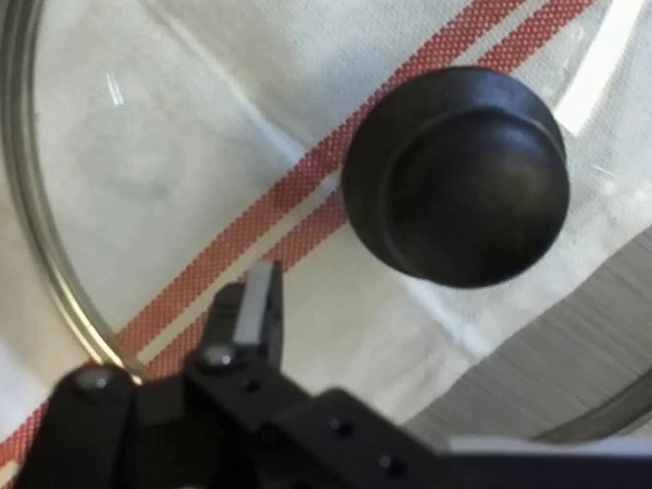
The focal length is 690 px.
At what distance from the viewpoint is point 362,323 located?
0.221 m

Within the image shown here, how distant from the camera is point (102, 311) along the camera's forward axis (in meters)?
0.217

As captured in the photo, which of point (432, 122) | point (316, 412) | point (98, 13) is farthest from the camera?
point (98, 13)

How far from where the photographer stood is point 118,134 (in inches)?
7.77

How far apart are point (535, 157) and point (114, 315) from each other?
0.135 metres

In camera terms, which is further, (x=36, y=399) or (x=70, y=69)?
(x=36, y=399)

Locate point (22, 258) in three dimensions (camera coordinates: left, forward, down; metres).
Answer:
(0.091, 0.209, 0.004)

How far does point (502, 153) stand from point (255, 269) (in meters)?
0.061

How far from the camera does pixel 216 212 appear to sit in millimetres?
206

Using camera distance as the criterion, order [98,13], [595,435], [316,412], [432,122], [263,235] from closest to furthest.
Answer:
1. [316,412]
2. [432,122]
3. [98,13]
4. [263,235]
5. [595,435]

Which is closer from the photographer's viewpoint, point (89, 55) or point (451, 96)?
point (451, 96)

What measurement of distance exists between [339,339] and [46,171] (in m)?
0.101

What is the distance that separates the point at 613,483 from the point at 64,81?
16.7 centimetres

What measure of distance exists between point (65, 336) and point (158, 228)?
4.6cm

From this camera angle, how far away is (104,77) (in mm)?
192

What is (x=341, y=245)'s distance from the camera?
21.2 centimetres

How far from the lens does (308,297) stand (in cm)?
21.7

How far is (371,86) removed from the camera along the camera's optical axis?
196mm

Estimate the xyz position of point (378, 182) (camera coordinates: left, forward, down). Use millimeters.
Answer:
(-12, 166, -15)

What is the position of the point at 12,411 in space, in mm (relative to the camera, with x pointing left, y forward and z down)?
(102, 231, 54)

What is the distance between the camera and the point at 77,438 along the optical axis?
0.098 metres

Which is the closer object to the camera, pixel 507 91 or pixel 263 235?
pixel 507 91

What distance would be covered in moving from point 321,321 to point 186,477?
10.7cm
